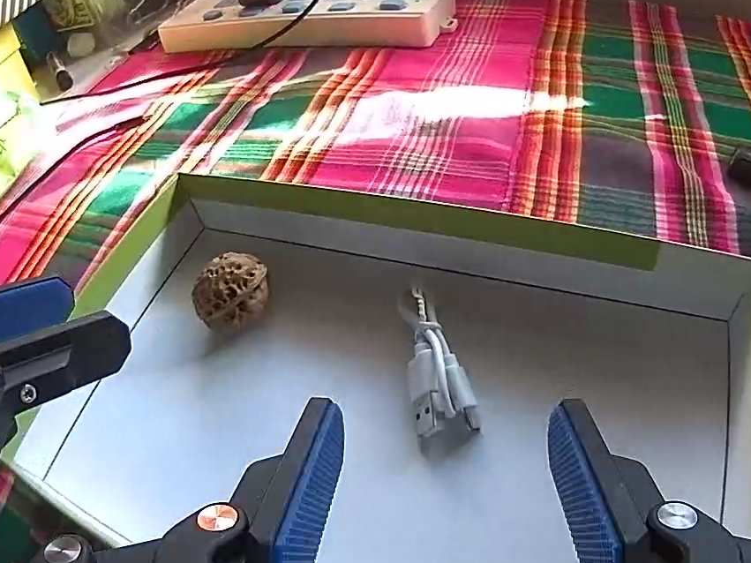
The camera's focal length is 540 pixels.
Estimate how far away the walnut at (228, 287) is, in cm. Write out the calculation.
Physical span ≈ 2.9 cm
Edges: (206, 262), (258, 321)
Apparent span = √((258 − 206)² + (321 − 262)²) = 79 px
Distance from the camera = focal length × physical span / apparent span = 540 × 2.9 / 79 = 19.8 cm
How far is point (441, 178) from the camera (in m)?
0.255
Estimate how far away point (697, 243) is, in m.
0.219
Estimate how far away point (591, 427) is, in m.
0.101
